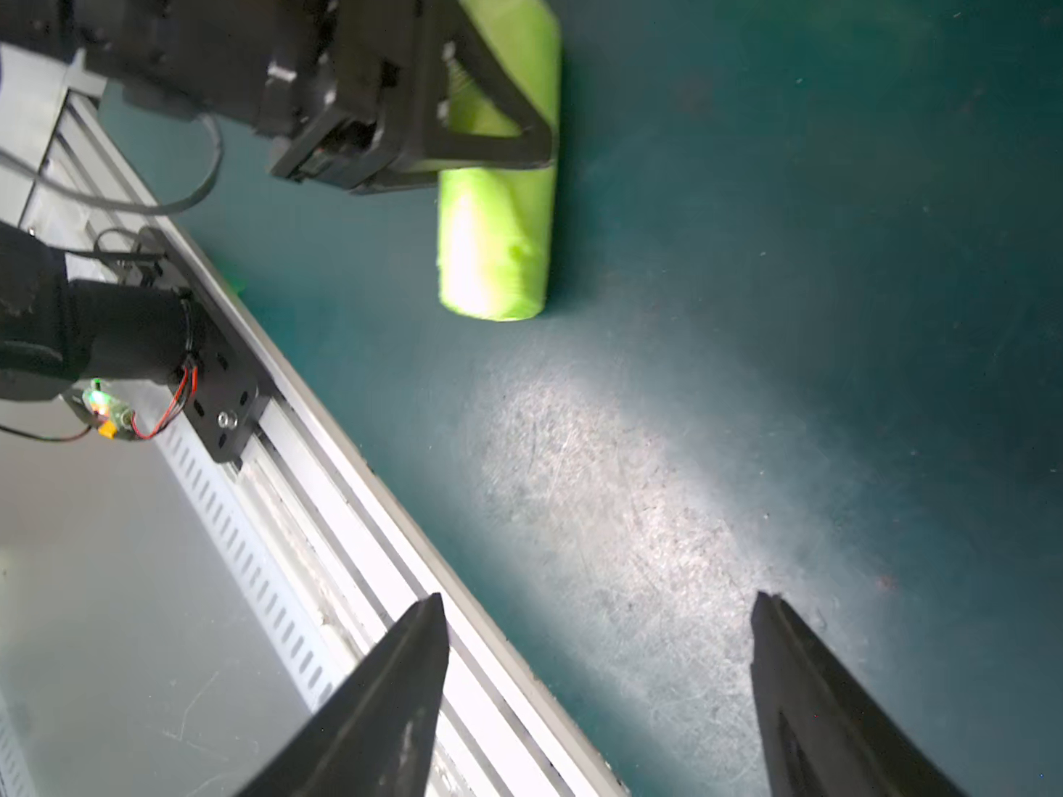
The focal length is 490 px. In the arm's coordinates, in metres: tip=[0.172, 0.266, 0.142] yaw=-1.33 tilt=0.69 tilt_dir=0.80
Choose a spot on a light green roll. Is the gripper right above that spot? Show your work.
Light green roll: pixel (494, 206)
Going straight down, the gripper lands at: (716, 510)
Error right in the picture ≈ -0.088 m
Error up in the picture ≈ 0.128 m
Picture right, in the arm's axes = (cos(yaw), sin(yaw)) = (cos(-1.33), sin(-1.33)) = (0.238, -0.971)
Picture up, in the arm's axes = (-sin(yaw), cos(yaw)) = (0.971, 0.238)
Move = error right × picture right + error up × picture up = -0.088 × (0.238, -0.971) + 0.128 × (0.971, 0.238) = (0.103, 0.116) m
New position = tip + move = (0.172, 0.266) + (0.103, 0.116) = (0.275, 0.382) m
Length of the move = √(0.103² + 0.116²) = 0.155 m
Lined up (within 0.02 m)? 0.155 ≥ 0.02, so no
